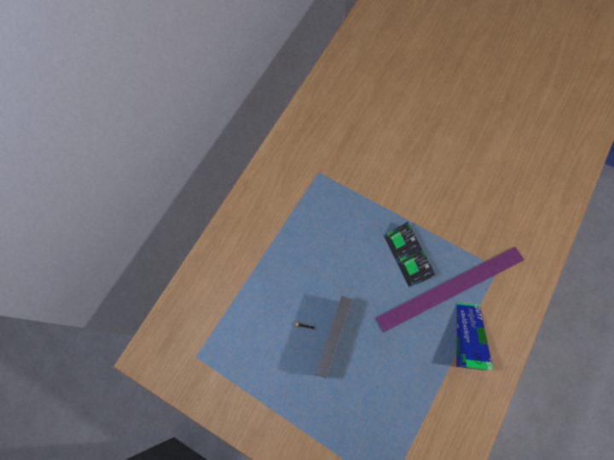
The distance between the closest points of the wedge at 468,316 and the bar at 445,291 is 12 mm.
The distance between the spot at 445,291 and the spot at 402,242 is 117 mm.
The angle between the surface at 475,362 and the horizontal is 27°.
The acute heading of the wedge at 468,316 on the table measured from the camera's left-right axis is 83°.
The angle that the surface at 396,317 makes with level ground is 0°.
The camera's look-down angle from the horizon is 72°.
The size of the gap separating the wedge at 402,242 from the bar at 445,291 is 19 mm.
